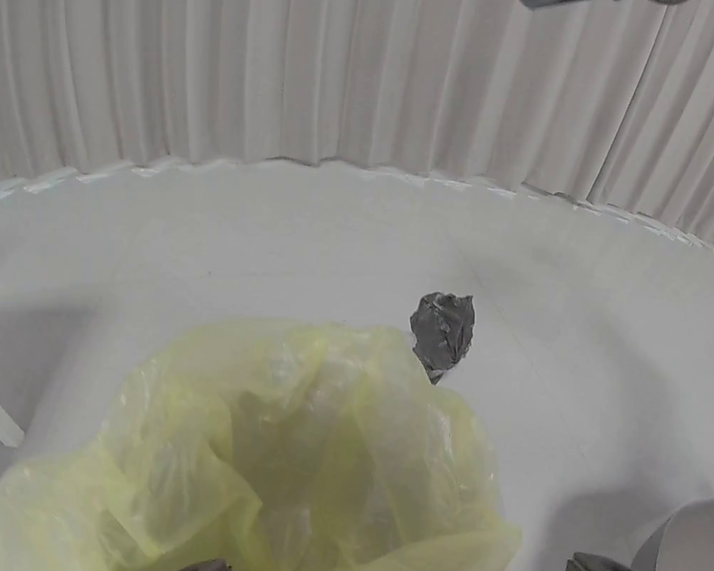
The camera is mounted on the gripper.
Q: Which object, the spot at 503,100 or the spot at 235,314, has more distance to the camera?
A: The spot at 503,100.
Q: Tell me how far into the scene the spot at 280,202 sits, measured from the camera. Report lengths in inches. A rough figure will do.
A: 41 in.
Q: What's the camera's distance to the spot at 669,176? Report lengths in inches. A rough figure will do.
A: 55 in.
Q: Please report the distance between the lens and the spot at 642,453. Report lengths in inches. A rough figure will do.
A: 19 in.
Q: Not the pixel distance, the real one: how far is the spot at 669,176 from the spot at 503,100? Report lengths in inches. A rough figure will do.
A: 37 in.
